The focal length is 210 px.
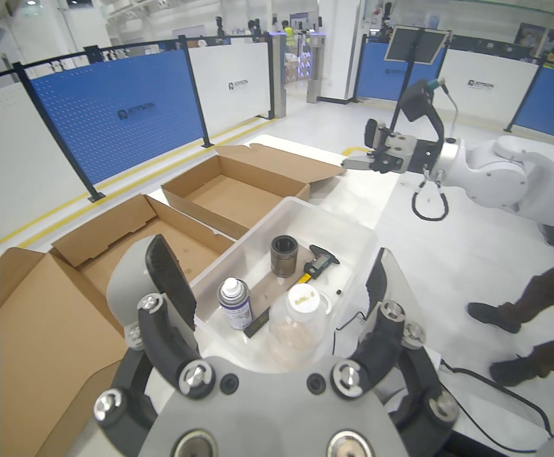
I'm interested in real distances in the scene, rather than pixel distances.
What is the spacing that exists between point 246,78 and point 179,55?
1.031 m

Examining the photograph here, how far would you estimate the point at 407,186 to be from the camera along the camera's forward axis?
6.461 feet

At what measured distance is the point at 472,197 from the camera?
320 millimetres

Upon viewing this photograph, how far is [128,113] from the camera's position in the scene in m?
1.930

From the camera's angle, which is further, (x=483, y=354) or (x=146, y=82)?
(x=146, y=82)

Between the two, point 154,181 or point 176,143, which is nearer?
point 154,181

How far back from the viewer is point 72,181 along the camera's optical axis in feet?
5.929

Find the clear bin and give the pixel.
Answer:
(328,209)

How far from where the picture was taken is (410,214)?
168.1 centimetres

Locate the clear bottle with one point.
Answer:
(294, 329)

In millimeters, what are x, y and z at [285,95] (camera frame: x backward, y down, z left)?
(-3311, -2324, -194)

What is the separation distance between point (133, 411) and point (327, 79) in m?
5.342

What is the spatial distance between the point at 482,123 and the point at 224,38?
4360 mm

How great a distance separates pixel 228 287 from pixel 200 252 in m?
0.213

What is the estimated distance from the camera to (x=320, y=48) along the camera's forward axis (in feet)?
12.161

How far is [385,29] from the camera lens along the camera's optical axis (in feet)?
11.748

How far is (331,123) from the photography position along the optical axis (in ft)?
10.936

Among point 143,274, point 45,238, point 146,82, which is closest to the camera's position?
point 143,274

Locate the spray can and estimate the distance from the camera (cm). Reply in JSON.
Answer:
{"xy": [236, 302], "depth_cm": 27.2}

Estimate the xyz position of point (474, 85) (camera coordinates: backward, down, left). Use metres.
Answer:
(-3.085, -2.534, -3.335)
